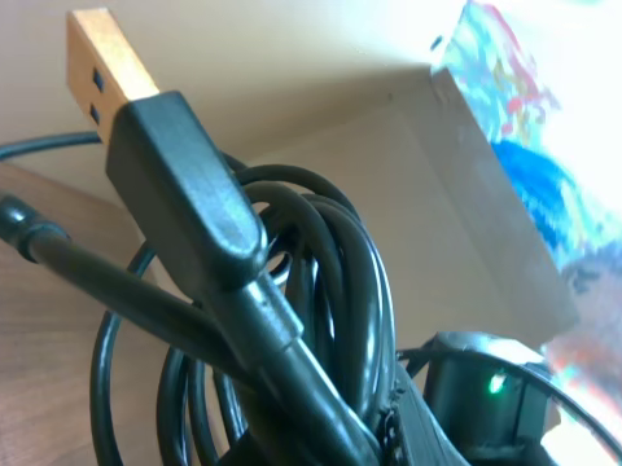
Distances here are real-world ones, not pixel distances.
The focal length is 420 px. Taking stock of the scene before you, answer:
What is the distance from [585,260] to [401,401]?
2680 mm

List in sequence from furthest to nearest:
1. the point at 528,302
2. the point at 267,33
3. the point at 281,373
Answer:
the point at 528,302 > the point at 267,33 > the point at 281,373

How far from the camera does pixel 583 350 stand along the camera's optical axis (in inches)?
86.25

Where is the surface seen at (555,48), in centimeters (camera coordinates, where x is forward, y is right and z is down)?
(243.0, 149.0, -112.9)

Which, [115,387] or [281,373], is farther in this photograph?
[115,387]

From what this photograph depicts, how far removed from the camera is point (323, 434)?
64 mm

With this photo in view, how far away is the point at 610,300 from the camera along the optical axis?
87.11 inches

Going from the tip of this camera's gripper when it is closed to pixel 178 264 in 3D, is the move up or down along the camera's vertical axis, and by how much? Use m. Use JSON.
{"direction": "up", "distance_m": 0.029}

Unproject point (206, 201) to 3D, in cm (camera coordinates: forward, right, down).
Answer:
(6.5, -1.6, -0.5)

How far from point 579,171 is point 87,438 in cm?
263.6

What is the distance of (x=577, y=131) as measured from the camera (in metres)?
2.343

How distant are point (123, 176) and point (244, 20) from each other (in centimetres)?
52.5

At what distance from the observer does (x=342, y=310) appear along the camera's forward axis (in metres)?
0.082

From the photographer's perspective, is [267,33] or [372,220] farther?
[372,220]

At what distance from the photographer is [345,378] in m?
0.074

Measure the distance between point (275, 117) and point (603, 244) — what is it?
2275 mm

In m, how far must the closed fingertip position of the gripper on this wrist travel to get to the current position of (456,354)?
0.164

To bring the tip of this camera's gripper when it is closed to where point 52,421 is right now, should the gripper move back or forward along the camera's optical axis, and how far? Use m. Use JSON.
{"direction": "forward", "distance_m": 0.386}

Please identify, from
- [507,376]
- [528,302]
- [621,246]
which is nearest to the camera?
[507,376]

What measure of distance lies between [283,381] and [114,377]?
646mm

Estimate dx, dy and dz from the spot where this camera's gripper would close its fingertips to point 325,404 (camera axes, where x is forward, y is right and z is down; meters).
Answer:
(-0.030, -0.005, -0.007)

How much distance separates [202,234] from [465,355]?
0.693 feet

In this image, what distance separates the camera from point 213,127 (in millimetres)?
750

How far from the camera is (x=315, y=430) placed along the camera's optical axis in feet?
0.211

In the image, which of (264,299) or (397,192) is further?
(397,192)

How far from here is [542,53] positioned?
2.436m

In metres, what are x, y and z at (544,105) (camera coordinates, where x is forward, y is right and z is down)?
(2.389, 1.397, -0.763)
